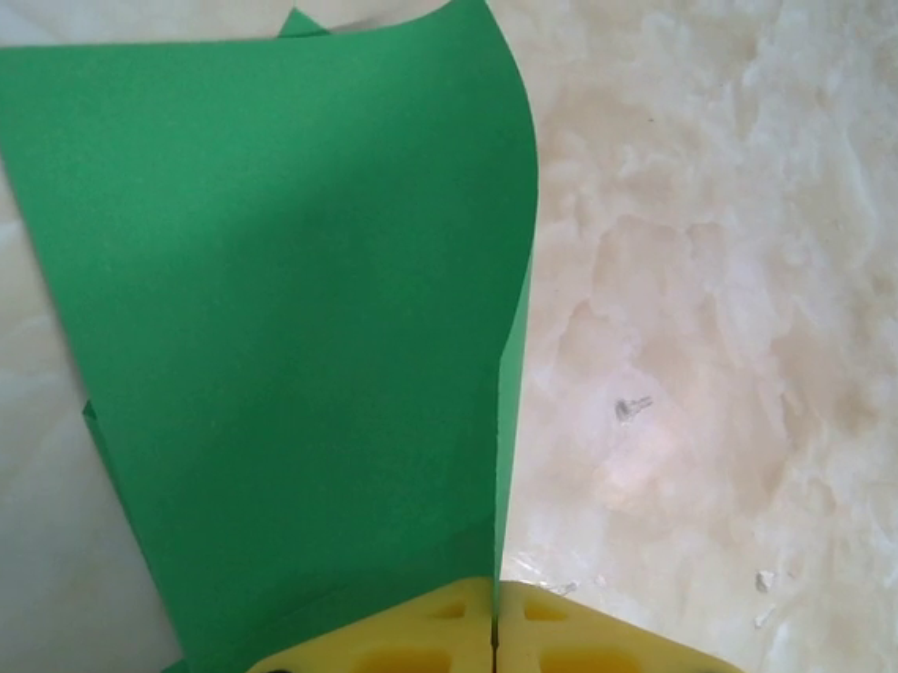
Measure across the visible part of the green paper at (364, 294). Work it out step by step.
Physical size ≈ 9.9 cm
Endpoints: (85, 383), (530, 242)
Size in the image = √((530 - 85)² + (383 - 242)²) = 467 px
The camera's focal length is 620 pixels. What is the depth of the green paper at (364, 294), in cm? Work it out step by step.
Depth = focal length · physical size / size in the image = 620 · 9.9 / 467 = 13.1 cm
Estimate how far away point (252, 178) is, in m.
0.118
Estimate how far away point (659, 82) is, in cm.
19.8
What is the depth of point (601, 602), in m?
0.148
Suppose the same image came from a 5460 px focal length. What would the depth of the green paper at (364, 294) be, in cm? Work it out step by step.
Depth = focal length · physical size / size in the image = 5460 · 9.9 / 467 = 115.7 cm
